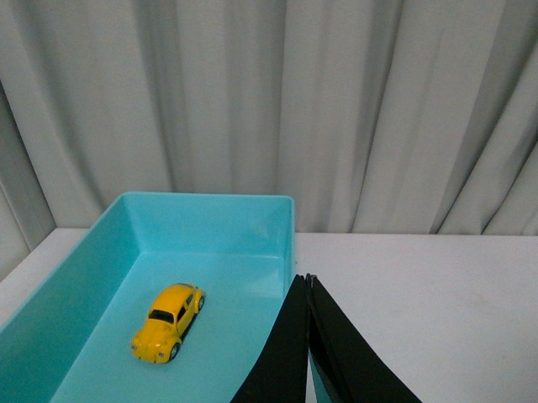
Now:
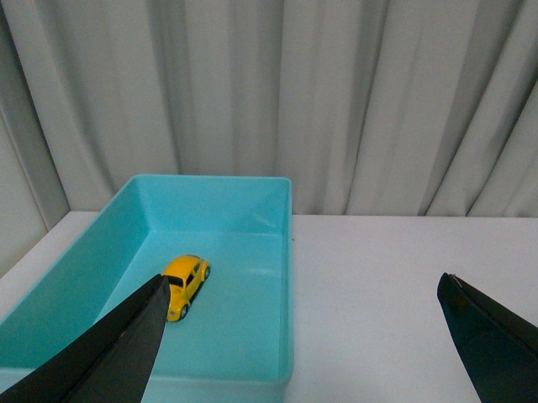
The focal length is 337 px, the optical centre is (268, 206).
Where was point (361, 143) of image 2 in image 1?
[370, 157]
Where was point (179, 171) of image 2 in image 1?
[172, 186]
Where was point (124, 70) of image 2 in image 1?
[110, 79]
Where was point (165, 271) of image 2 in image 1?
[153, 305]
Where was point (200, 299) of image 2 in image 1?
[193, 334]
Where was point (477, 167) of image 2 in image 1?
[496, 182]
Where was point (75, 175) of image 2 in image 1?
[58, 192]
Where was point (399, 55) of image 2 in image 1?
[414, 62]
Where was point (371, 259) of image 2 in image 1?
[381, 283]
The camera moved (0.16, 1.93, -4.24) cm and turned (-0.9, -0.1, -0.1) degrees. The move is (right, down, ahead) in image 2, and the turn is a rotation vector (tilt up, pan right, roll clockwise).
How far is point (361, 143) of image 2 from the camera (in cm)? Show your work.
Match in image 1: (370, 157)
Lens distortion: small
With the camera's turn undone = (370, 157) rotated by (0.9, 0.1, 0.1) degrees = (371, 152)
Parallax in x = 371 - 361 = 10 px
Pixels from centre = 371 - 268 = 103 px
Depth = (focal length × move right - pixels from centre × move ahead) / parallax = (337 × 0.16 - 103 × (-4.24)) / 10 = (53.92 - (-436.72)) / 10 = 490.64 / 10 = 49.1 cm
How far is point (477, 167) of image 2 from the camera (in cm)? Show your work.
Match in image 1: (496, 182)
Lens distortion: small
With the camera's turn undone = (496, 182) rotated by (0.9, 0.1, 0.1) degrees = (497, 177)
Parallax in x = 497 - 477 = 20 px
Pixels from centre = 497 - 268 = 229 px
Depth = (focal length × move right - pixels from centre × move ahead) / parallax = (337 × 0.16 - 229 × (-4.24)) / 20 = (53.92 - (-970.96)) / 20 = 1024.88 / 20 = 51.2 cm
